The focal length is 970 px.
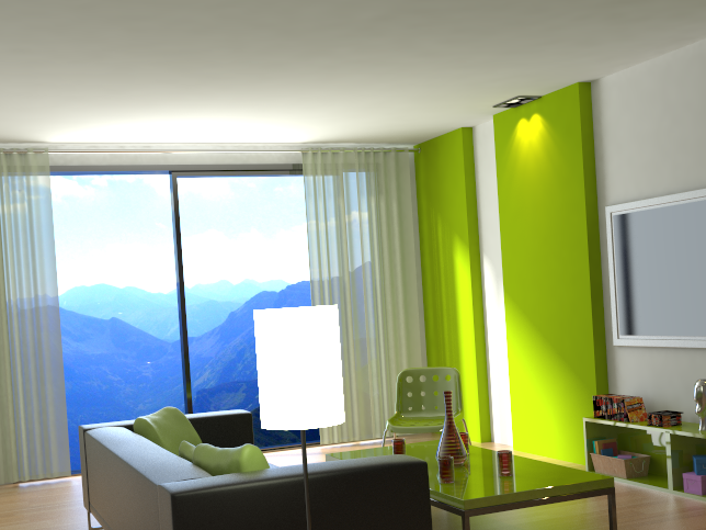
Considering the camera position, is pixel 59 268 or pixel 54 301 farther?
pixel 59 268

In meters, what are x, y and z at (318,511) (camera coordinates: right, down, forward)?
(-0.13, 0.91, 3.52)

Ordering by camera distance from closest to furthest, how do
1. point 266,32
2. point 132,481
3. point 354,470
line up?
point 354,470 < point 132,481 < point 266,32

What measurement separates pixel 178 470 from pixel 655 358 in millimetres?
3585

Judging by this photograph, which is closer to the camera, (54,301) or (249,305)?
(54,301)

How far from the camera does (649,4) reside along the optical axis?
499cm

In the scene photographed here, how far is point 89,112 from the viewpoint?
659 cm

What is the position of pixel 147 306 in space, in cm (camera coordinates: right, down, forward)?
(-300, 61, 1412)

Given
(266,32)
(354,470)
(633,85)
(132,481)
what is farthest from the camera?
(633,85)

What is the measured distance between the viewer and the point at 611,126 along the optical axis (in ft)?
21.6

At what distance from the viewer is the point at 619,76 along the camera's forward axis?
21.2 feet

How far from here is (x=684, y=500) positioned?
18.0 feet

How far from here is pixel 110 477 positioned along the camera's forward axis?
4641 mm

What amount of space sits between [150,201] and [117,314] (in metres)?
1.72

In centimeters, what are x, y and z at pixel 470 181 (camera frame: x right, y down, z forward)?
(98, -69, 819)

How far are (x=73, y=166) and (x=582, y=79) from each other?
13.0 feet

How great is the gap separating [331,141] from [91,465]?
4036mm

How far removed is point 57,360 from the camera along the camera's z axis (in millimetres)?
7523

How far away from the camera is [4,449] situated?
7.37 meters

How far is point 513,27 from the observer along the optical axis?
5237 mm

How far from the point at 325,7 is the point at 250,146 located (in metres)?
3.83

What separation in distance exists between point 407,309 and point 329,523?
5.27 metres

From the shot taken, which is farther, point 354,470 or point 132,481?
point 132,481
